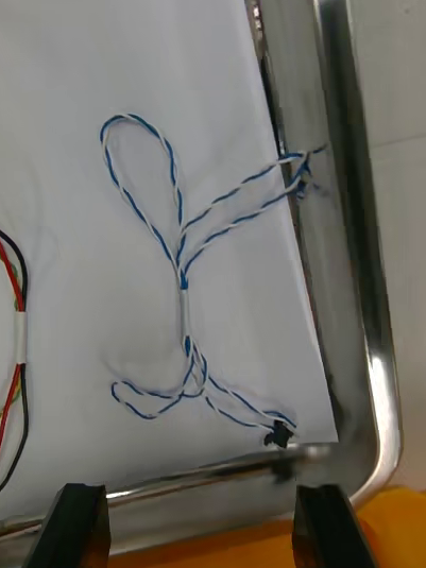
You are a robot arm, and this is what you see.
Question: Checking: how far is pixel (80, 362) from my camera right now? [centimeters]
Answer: About 18.5 cm

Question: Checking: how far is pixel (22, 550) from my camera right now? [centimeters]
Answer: About 19.5 cm

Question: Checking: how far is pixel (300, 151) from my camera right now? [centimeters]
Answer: About 16.0 cm

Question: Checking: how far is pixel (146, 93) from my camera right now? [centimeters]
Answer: About 15.5 cm

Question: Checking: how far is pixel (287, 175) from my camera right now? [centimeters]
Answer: About 16.7 cm

